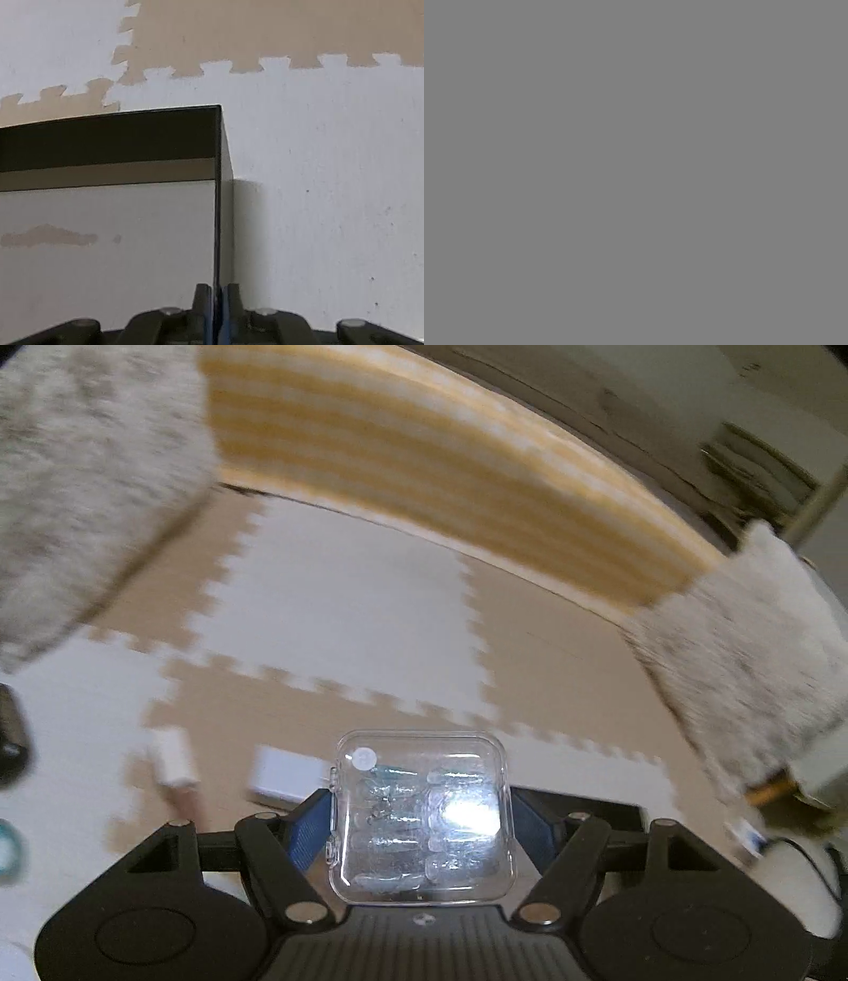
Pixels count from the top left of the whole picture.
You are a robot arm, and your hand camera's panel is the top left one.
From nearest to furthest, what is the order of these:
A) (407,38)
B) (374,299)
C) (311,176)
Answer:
(374,299), (311,176), (407,38)

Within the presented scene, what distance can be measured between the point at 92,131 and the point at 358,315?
18.3cm

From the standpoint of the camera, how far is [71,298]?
0.229 m

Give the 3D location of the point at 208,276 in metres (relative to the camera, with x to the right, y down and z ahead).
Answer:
(-0.002, 0.058, 0.222)

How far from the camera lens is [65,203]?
266mm

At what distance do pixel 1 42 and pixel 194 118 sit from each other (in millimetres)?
330

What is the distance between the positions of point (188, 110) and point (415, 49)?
230 mm

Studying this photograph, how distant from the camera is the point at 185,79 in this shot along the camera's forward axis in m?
0.322

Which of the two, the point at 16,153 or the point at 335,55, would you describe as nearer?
the point at 16,153

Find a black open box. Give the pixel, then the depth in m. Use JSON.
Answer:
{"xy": [82, 132], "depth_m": 0.227}

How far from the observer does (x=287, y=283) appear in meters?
0.221

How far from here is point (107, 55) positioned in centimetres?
35.6

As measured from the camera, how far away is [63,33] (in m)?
0.391

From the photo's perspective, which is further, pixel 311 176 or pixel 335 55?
pixel 335 55

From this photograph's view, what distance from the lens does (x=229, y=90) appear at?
308mm

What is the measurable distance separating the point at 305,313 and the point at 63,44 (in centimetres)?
33.8

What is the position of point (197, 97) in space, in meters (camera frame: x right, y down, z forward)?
(-0.011, -0.058, 0.309)

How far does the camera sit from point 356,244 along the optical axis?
0.746 ft
